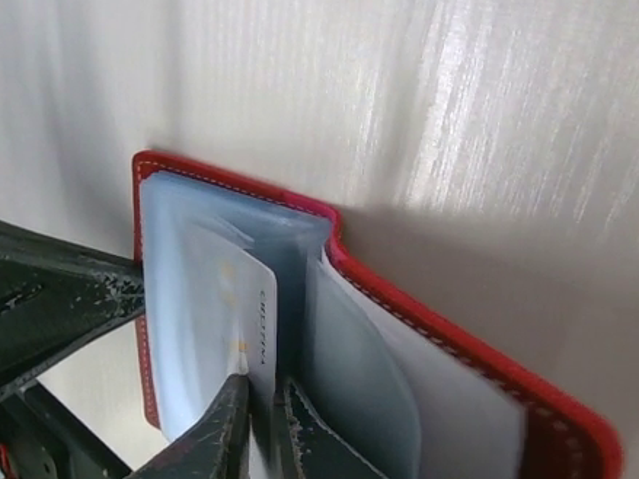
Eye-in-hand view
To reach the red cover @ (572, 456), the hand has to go right.
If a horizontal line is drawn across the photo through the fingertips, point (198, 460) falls below it.
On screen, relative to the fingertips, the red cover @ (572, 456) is lower.
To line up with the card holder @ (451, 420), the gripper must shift right.
